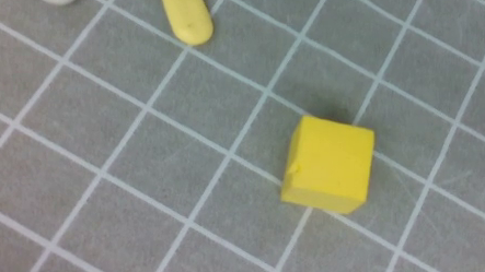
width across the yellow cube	40 mm.
